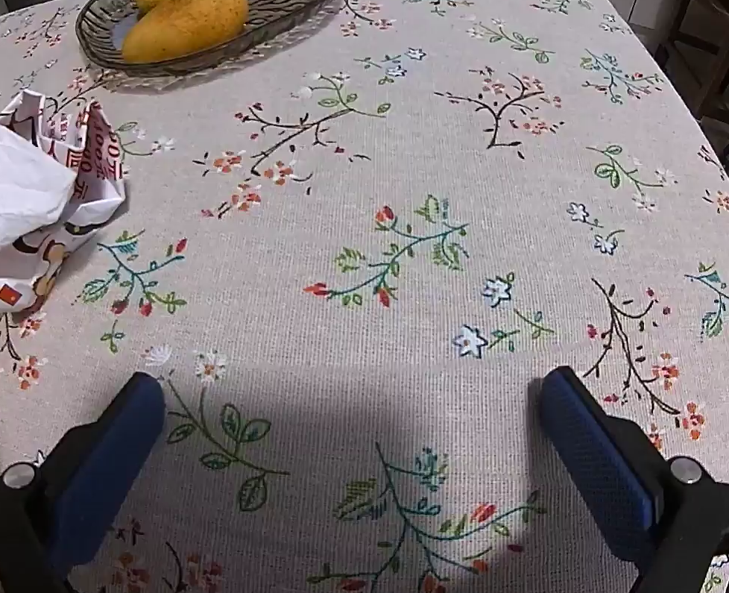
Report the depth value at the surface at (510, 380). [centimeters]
11.6 centimeters.
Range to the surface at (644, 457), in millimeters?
72 millimeters.
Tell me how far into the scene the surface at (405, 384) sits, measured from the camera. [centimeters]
11.5 centimeters.
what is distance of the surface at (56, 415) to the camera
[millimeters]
107 millimeters.
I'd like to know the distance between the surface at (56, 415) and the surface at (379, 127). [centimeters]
14.6 centimeters.
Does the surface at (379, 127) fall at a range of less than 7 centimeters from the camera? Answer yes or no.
No.
